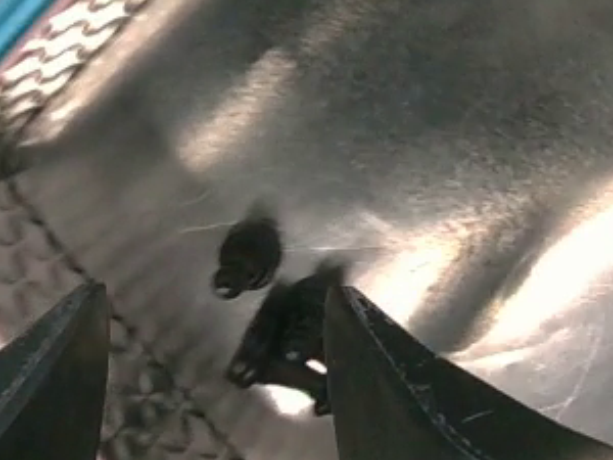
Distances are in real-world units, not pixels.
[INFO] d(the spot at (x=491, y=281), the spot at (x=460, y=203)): 20mm
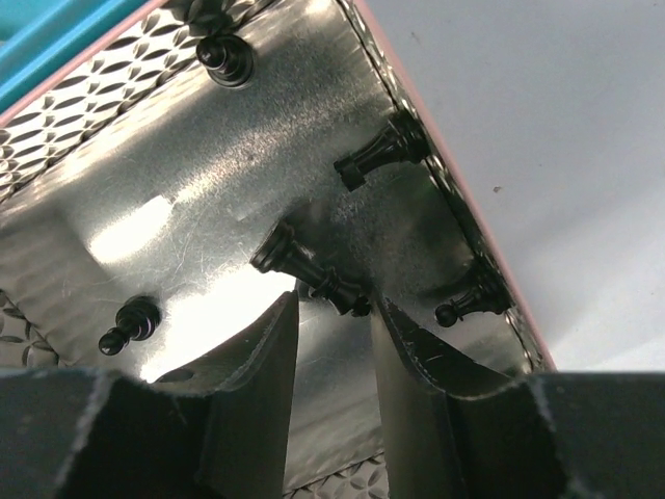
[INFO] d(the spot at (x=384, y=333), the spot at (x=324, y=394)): 81mm
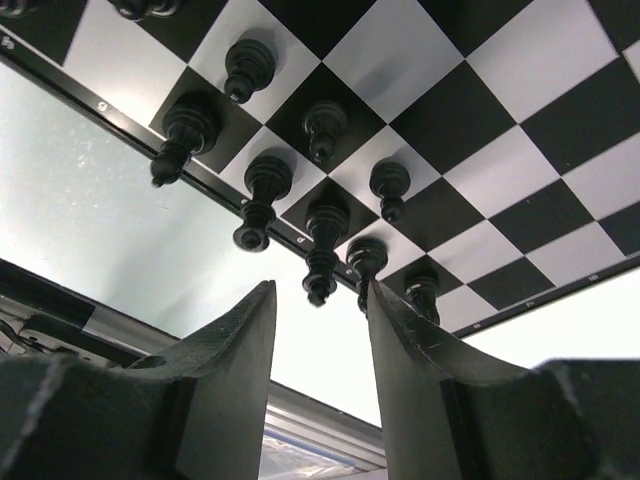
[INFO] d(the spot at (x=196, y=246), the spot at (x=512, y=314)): 179mm
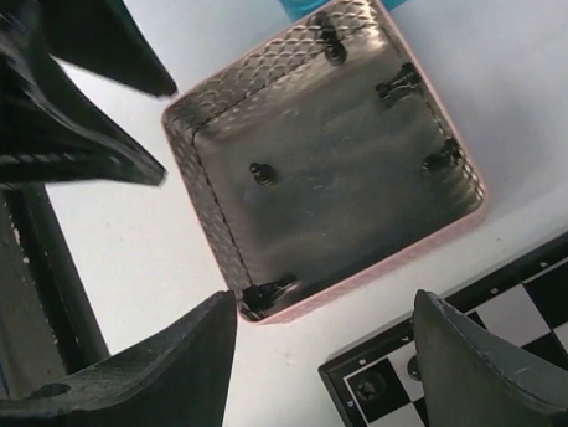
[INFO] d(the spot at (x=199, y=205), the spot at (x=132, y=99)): 150mm
